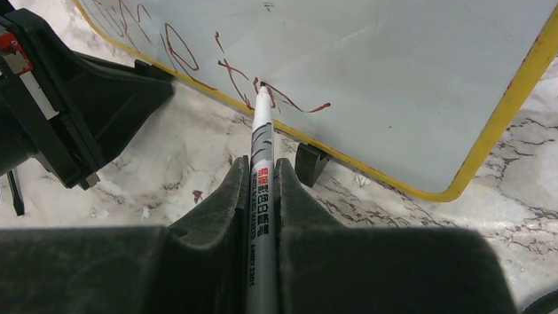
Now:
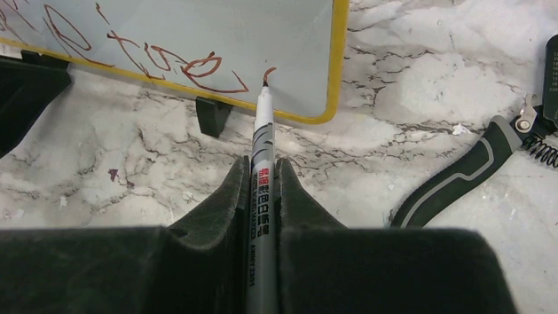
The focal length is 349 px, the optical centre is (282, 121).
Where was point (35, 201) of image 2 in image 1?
[120, 206]
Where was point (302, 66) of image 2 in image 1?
[440, 133]
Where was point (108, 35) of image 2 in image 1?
[219, 62]
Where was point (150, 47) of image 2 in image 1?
[259, 82]
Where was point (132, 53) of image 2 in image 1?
[239, 83]
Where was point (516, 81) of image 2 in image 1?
out of view
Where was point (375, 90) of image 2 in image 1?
[506, 160]
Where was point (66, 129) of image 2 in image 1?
[158, 140]
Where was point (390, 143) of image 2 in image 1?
[518, 227]
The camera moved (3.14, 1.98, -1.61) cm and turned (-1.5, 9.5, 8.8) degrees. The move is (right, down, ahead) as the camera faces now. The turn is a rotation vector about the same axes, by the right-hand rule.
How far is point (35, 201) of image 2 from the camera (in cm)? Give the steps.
In image 1: (120, 206)
Lens distortion: small
Without the rotation = (120, 206) rotated by (1.5, -9.5, -8.8) degrees = (61, 234)
Shift in y = 234 − 201 = 33 px
Pixels from centre = 234 − 121 = 113 px
Depth = (focal length × move down − pixels from centre × move ahead) ÷ shift = (349 × 1.98 − 113 × (-1.61)) ÷ 33 = (691.02 − (-181.93)) ÷ 33 = 872.95 ÷ 33 = 26.5 cm
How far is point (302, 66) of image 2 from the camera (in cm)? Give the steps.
In image 1: (440, 133)
Lens distortion: small
Without the rotation = (440, 133) rotated by (1.5, -9.5, -8.8) degrees = (374, 105)
Shift in x = 374 − 302 = 72 px
Pixels from centre = 374 − 282 = 92 px
Depth = (focal length × move right − pixels from centre × move ahead) ÷ shift = (349 × 3.14 − 92 × (-1.61)) ÷ 72 = (1095.86 − (-148.12)) ÷ 72 = 1243.98 ÷ 72 = 17.3 cm
